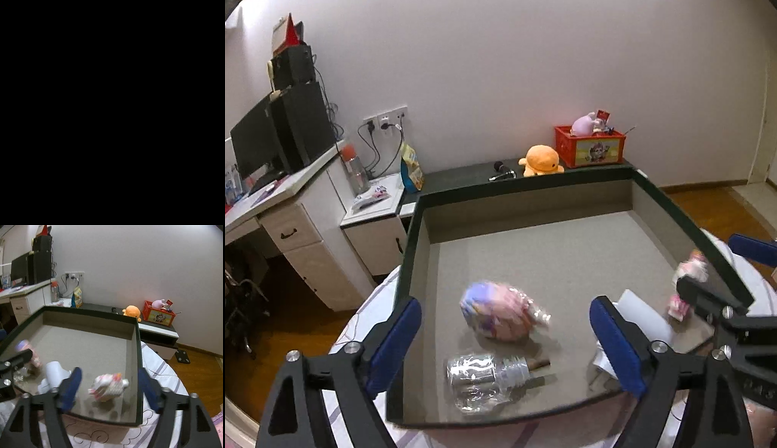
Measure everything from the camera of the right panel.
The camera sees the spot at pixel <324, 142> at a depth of 82.2 cm.
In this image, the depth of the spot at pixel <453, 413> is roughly 12.6 cm.
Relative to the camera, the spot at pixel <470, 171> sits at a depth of 114.8 cm.
